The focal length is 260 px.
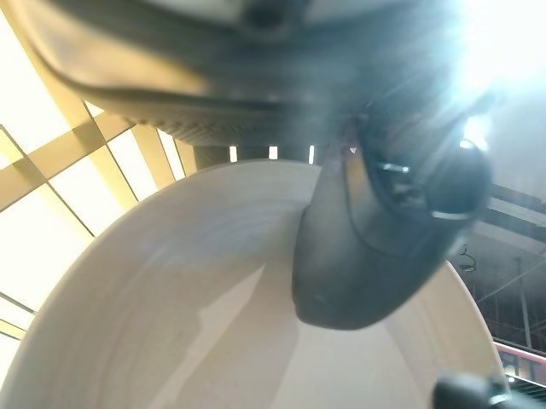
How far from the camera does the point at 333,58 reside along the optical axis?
3.03 inches

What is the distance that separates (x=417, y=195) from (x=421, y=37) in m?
0.049

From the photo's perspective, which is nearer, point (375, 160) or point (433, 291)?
point (375, 160)

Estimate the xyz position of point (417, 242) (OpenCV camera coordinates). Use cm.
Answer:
(3.2, 0.6, 6.2)

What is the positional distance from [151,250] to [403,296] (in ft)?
0.269

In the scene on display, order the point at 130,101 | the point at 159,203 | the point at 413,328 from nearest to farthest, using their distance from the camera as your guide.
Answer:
the point at 130,101 → the point at 159,203 → the point at 413,328

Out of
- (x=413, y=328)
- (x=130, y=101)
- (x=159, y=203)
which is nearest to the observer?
(x=130, y=101)

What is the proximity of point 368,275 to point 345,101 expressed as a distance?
4.9cm

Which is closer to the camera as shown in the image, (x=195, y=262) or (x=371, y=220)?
(x=371, y=220)

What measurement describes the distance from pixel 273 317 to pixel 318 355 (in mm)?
32

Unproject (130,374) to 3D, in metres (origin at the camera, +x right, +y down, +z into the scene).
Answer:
(-0.051, 0.052, 0.086)

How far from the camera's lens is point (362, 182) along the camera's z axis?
0.209 feet

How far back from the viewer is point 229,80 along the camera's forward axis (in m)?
0.064

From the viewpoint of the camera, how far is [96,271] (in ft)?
0.268

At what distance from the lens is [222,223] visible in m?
0.097

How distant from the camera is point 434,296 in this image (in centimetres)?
11.9

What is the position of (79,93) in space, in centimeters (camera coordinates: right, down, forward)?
(-5.2, -3.1, 6.6)

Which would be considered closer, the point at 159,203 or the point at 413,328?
the point at 159,203

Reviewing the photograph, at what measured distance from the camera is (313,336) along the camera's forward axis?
0.396ft

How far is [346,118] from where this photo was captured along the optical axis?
69 millimetres

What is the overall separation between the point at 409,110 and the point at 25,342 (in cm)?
12.0

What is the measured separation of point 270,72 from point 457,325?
0.445 feet

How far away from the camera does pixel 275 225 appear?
3.90 inches
